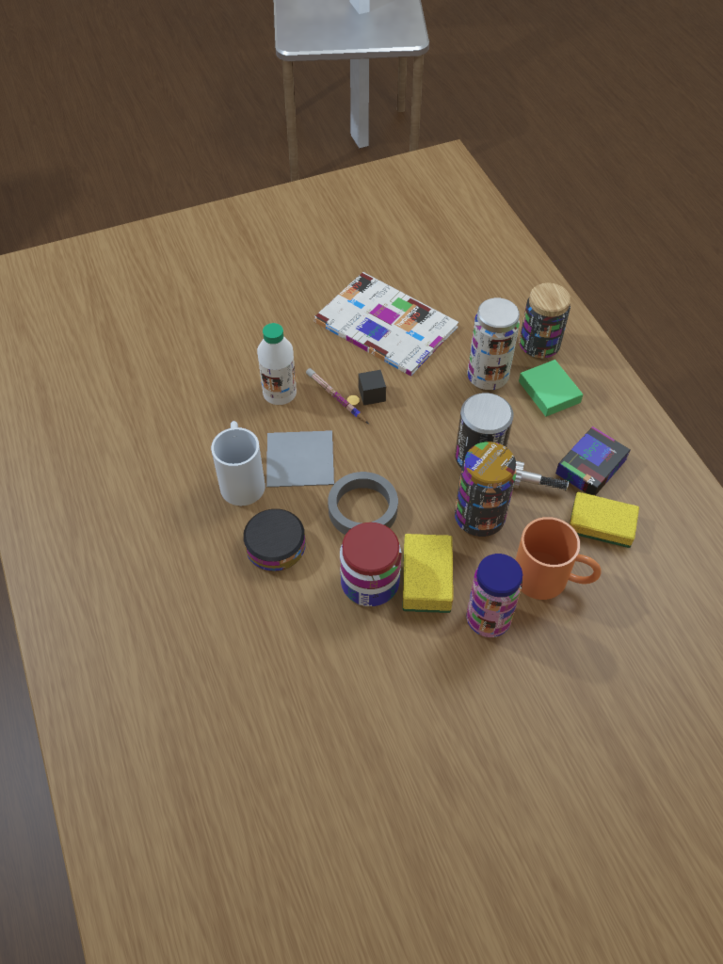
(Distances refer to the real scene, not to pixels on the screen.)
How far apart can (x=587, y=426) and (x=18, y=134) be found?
2546 millimetres

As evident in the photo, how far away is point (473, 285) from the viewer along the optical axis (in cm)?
160.4

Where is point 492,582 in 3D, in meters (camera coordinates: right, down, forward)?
(0.160, 0.122, 1.131)

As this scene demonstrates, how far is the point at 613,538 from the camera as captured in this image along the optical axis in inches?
51.03

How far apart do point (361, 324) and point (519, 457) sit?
355 mm

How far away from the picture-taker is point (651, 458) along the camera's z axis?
4.574 ft

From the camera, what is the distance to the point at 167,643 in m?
1.223

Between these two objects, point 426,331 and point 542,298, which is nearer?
point 542,298

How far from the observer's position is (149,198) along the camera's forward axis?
2966 mm

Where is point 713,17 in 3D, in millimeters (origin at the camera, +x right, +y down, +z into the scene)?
(1354, -1789, 3577)

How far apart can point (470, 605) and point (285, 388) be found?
457 millimetres

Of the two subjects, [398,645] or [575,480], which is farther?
[575,480]

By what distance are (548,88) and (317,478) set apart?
250.2 cm

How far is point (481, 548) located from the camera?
1.306 metres

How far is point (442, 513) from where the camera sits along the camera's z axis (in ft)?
4.392

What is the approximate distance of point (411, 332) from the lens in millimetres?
1525

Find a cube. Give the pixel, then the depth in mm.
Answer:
(372, 387), 1427 mm

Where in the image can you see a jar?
[545, 320]

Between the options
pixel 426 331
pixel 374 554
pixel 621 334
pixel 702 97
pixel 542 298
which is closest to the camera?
pixel 374 554
